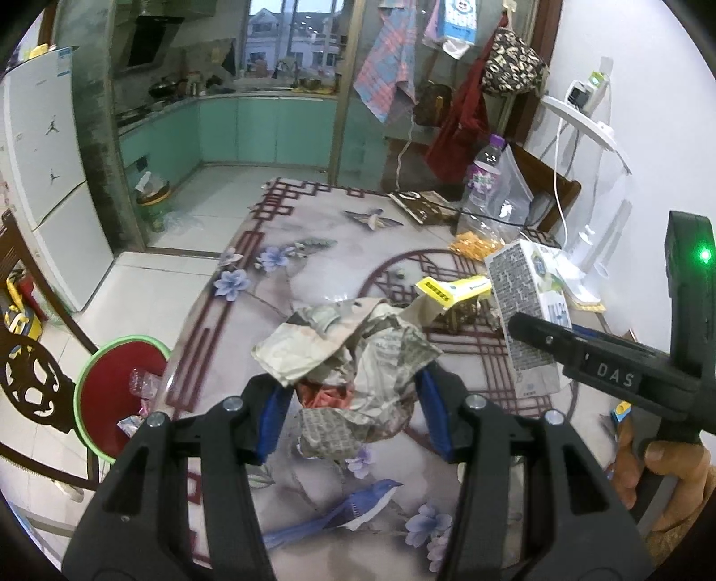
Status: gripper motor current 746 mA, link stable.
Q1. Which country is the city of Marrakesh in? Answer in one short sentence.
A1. Marrakesh is in Morocco.

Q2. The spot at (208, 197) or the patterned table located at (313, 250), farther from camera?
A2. The spot at (208, 197) is the farther one.

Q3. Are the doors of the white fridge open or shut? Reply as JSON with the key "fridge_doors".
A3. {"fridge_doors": "shut"}

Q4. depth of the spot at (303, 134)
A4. 223.4 centimeters.

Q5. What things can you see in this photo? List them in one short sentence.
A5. I can see a patterned table, crumpled newspaper, a plastic bottle, a yellow box, a white fridge, a bin, hanging bags and a kitchen with green cabinets.

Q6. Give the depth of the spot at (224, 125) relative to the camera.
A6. Close to 210.2 centimeters.

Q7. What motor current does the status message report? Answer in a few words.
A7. 746 mA

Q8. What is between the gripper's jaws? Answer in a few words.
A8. A crumpled piece of newspaper

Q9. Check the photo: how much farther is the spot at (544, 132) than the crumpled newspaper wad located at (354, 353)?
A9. 66.3 centimeters.

